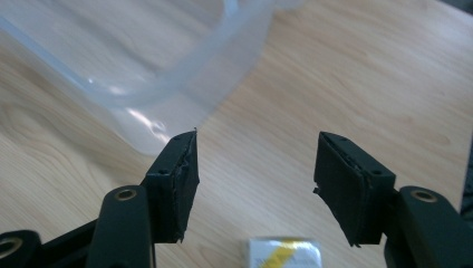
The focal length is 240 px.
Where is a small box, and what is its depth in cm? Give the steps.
Position in the image: (280, 252)
Endpoints: (248, 252), (319, 252)
Apparent size = 319 − 248 = 71 px
Actual size ≈ 4.4 cm
Distance from the camera = focal length × actual size ÷ apparent size = 240 × 4.4 ÷ 71 = 14.9 cm
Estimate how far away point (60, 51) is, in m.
0.247
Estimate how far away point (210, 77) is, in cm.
25.3
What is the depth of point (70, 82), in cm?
23.3
